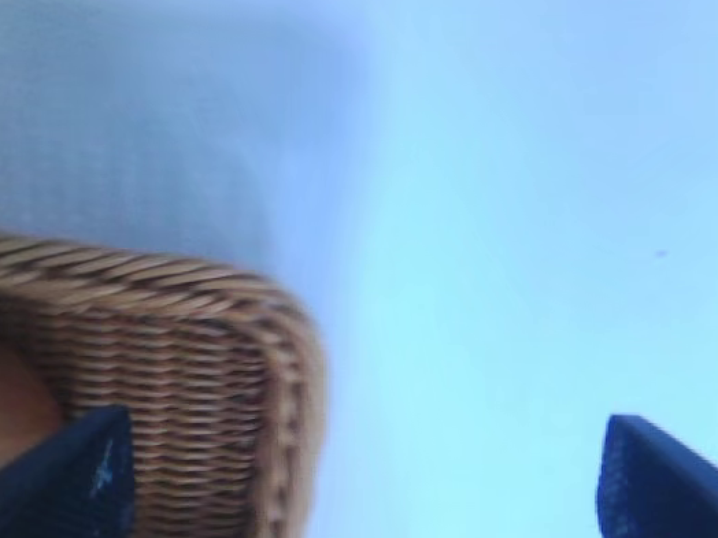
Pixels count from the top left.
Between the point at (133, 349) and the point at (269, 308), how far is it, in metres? 0.114 metres
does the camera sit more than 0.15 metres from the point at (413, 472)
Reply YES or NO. YES
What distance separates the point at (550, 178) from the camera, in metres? 0.285 metres
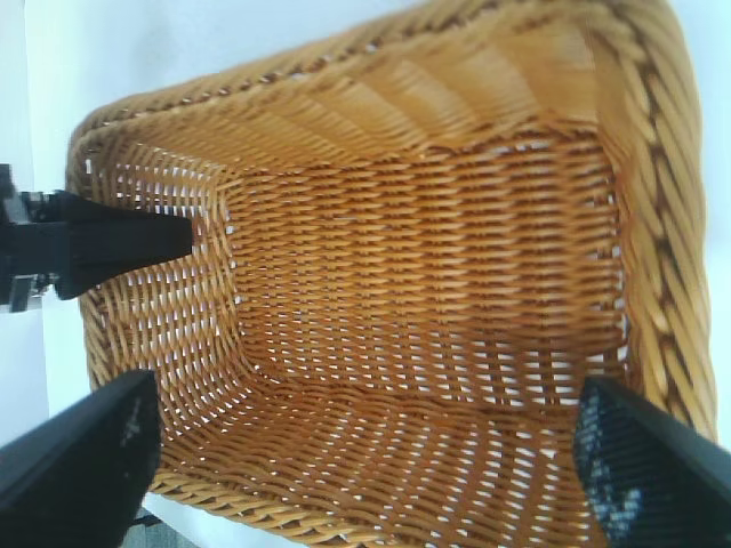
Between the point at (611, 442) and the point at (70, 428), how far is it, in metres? 0.092 metres
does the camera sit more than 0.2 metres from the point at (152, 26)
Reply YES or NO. YES
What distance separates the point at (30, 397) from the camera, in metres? 0.676 metres
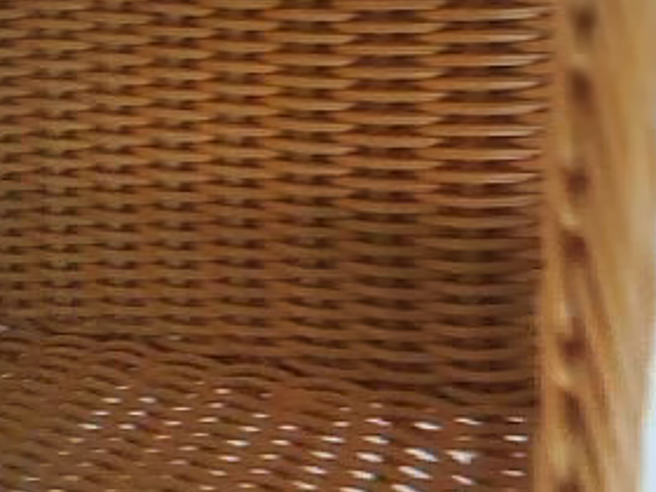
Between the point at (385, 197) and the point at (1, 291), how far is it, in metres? 0.134 metres
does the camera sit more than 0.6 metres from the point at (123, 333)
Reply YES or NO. NO
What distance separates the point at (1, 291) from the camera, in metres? 0.359 metres
